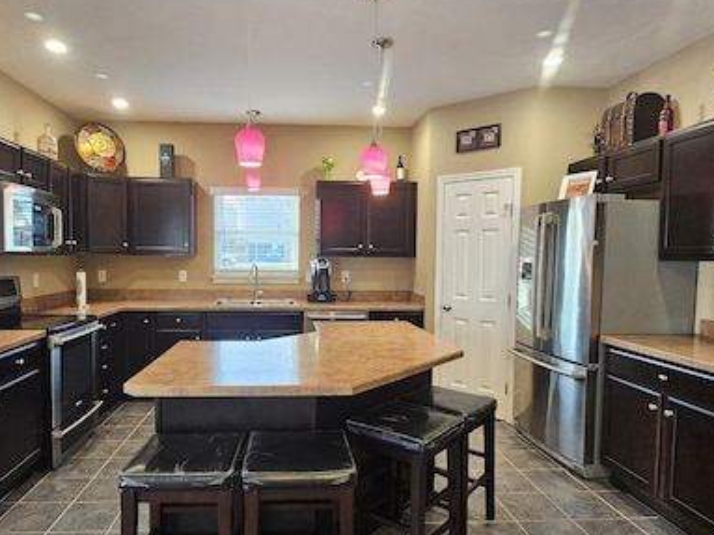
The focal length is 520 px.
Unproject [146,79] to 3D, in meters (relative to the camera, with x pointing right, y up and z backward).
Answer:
(-1.67, 1.48, -4.02)

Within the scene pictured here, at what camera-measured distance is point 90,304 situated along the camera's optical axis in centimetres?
488

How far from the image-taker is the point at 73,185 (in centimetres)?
452

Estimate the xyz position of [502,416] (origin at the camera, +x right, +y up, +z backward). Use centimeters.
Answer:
(124, -130, -452)

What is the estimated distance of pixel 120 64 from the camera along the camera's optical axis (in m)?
3.70

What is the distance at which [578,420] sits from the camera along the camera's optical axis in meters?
3.41

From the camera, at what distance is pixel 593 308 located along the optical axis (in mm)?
3356

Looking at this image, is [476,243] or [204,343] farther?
[476,243]

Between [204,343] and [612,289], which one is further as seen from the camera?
[612,289]

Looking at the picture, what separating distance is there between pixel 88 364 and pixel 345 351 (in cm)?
232

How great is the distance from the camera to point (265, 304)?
16.2 feet

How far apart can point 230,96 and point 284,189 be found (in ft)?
4.18

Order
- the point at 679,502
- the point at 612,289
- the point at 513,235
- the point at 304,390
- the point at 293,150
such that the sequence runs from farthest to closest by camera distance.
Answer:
1. the point at 293,150
2. the point at 513,235
3. the point at 612,289
4. the point at 679,502
5. the point at 304,390

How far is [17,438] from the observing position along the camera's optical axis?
111 inches

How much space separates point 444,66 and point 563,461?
2.89 metres

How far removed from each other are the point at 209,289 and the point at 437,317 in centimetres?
240

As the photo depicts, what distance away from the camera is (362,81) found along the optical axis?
4128mm

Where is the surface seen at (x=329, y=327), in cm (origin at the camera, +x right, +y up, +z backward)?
(-20, -40, -338)

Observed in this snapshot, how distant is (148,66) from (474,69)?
94.6 inches

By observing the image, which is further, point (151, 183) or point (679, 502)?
point (151, 183)

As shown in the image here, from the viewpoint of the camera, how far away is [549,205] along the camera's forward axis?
3748 millimetres

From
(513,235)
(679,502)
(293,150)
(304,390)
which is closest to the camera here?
(304,390)

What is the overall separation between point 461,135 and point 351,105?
1.04 meters
